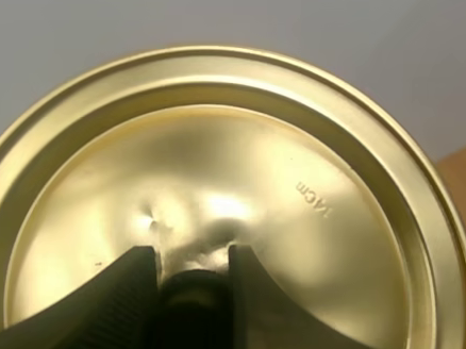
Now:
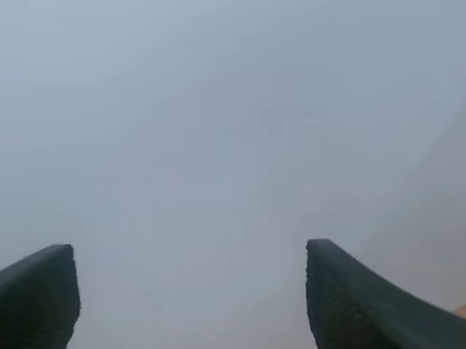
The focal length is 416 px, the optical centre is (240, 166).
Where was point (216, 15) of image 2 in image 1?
out of view
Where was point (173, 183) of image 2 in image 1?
[41, 3]
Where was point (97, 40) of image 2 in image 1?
out of view
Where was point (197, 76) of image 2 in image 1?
out of view
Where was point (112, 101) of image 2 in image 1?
out of view
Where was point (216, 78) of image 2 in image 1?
out of view
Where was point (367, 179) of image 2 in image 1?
out of view
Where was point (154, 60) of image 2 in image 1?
out of view
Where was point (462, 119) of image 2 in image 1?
out of view
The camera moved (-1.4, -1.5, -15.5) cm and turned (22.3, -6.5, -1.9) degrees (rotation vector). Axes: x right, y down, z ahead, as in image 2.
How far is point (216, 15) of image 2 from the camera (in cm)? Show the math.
In image 1: out of view, so can't triangulate
Estimated depth ~ 34.2 cm
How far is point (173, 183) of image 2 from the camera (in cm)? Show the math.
In image 1: (41, 3)
Lens distortion: small
Without the rotation = (41, 3) rotated by (-22.3, 6.5, 1.9) degrees = (110, 171)
Disparity in x = 110 - 173 = -63 px
Pixels from centre = 110 - 240 = -130 px
Depth = (focal length * move right - pixels from centre * move ahead) / disparity = (416 * (-1.4) - (-130) * (-15.5)) / (-63) = (-582.4 - 2015) / (-63) = -2597.4 / (-63) = 41.2 cm
